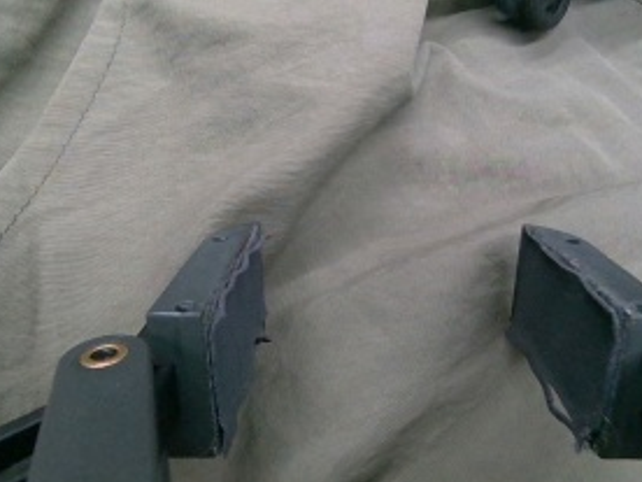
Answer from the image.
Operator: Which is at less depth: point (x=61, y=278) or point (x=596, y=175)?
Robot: Closer: point (x=61, y=278)
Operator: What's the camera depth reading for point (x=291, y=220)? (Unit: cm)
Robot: That's 12.1 centimetres.
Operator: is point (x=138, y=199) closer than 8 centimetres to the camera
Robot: no
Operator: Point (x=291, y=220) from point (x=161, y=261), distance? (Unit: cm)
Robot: Looks like 3.1 centimetres.
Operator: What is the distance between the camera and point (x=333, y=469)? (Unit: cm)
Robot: 9.4 centimetres, roughly.
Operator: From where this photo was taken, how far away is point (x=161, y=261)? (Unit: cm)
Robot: 10.8 centimetres, roughly.
